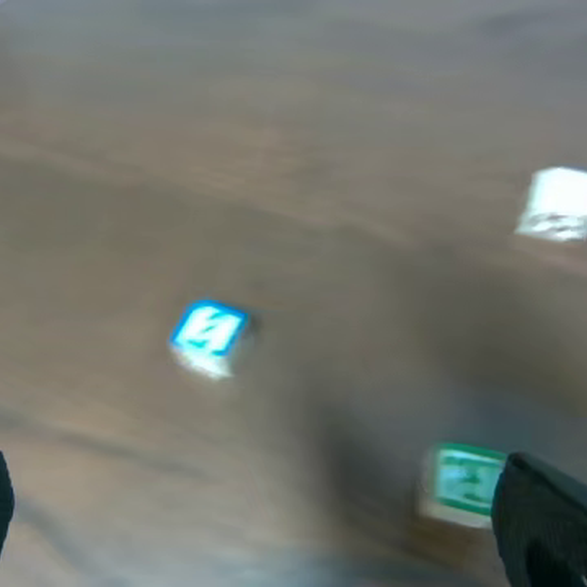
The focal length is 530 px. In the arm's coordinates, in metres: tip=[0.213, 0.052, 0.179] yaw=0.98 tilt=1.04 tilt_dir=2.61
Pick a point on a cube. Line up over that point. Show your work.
Cube: pixel (568, 196)
Spot straight below the gripper: (285, 580)
Gap right in the picture: about 0.177 m
Gap up in the picture: about 0.202 m
Picture right, in the arm's axes = (cos(yaw), sin(yaw)) = (cos(0.98), sin(0.98)) = (0.557, 0.830)
Picture up, in the arm's axes = (-sin(yaw), cos(yaw)) = (-0.830, 0.557)
Move = gap right * picture right + gap up * picture up = 0.177 * (0.557, 0.830) + 0.202 * (-0.830, 0.557) = (-0.069, 0.259) m
New position = tip + move = (0.213, 0.052) + (-0.069, 0.259) = (0.144, 0.311) m
Distance to move = sqrt((-0.069)^2 + 0.259^2) = 0.268 m
Lined up to begin with (within 0.02 m)? 0.268 >= 0.02, so no
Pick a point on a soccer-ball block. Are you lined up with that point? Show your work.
Soccer-ball block: pixel (206, 335)
Spot straight below the gripper: (285, 580)
Gap right in the picture: about -0.041 m
Gap up in the picture: about 0.120 m
Picture right, in the arm's axes = (cos(yaw), sin(yaw)) = (cos(0.98), sin(0.98)) = (0.557, 0.830)
Picture up, in the arm's axes = (-sin(yaw), cos(yaw)) = (-0.830, 0.557)
Move = gap right * picture right + gap up * picture up = -0.041 * (0.557, 0.830) + 0.120 * (-0.830, 0.557) = (-0.122, 0.033) m
New position = tip + move = (0.213, 0.052) + (-0.122, 0.033) = (0.091, 0.085) m
Distance to move = sqrt((-0.122)^2 + 0.033^2) = 0.126 m
Lined up (within 0.02 m)? 0.126 >= 0.02, so no
